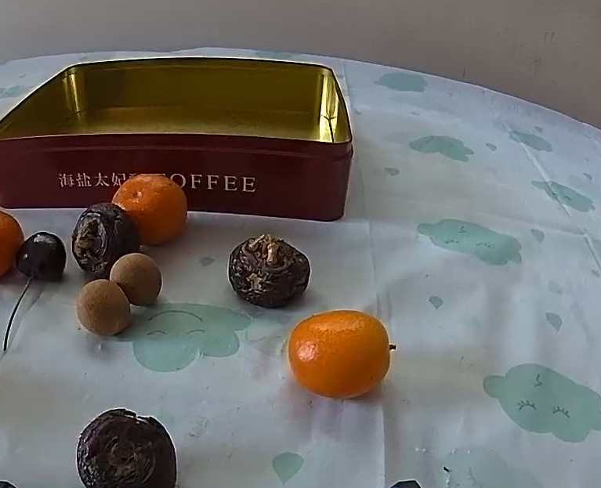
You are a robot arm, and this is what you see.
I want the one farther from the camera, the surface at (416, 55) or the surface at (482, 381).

My answer is the surface at (416, 55).

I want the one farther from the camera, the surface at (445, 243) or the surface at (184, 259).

My answer is the surface at (445, 243).

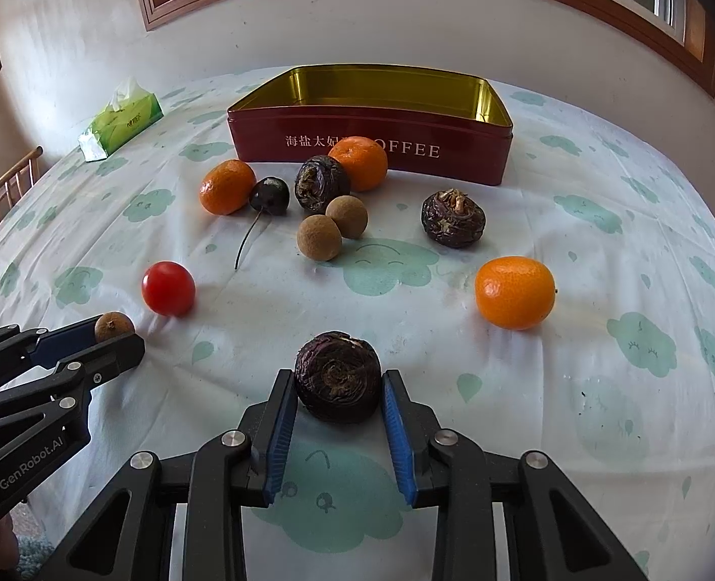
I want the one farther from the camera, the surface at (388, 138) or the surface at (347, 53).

My answer is the surface at (347, 53).

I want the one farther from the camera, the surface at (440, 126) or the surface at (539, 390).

My answer is the surface at (440, 126).

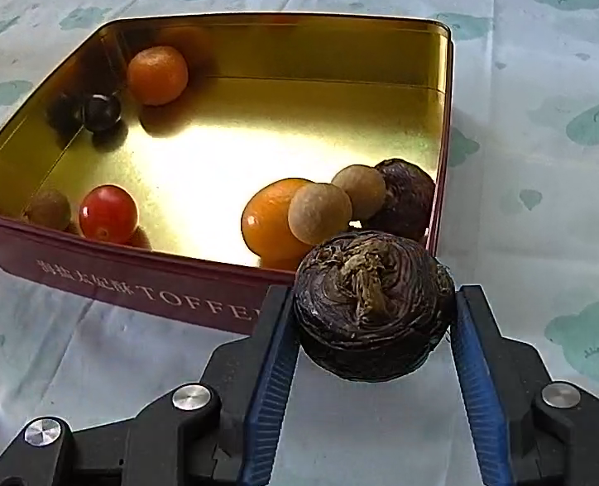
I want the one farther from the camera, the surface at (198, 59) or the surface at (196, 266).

My answer is the surface at (198, 59).

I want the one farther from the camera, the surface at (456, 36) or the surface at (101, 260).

My answer is the surface at (456, 36).

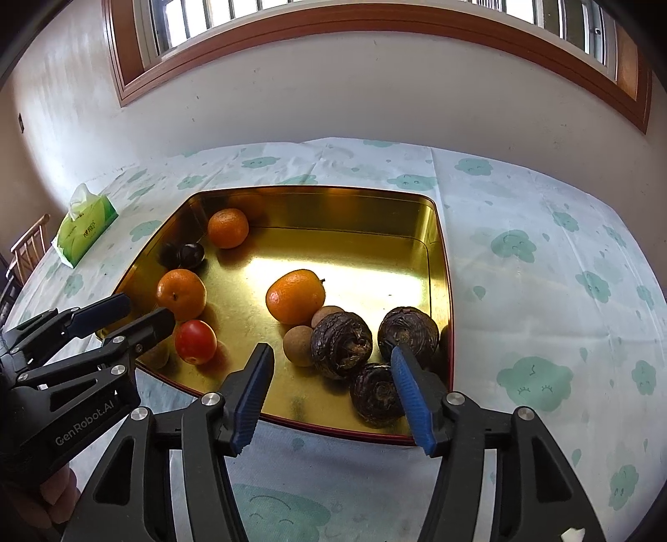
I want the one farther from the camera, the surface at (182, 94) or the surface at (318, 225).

My answer is the surface at (182, 94).

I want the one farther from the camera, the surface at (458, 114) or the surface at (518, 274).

My answer is the surface at (458, 114).

